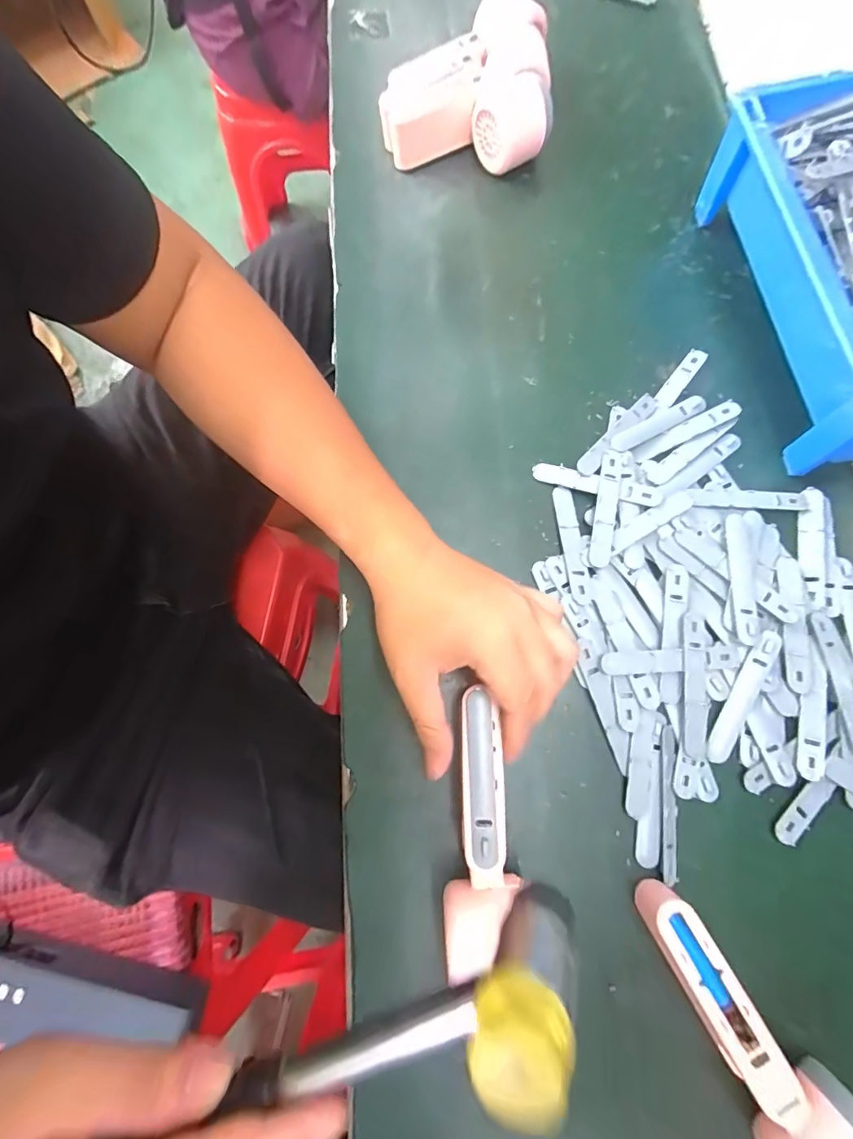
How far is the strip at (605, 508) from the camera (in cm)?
34.8
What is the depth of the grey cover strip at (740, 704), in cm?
31.1
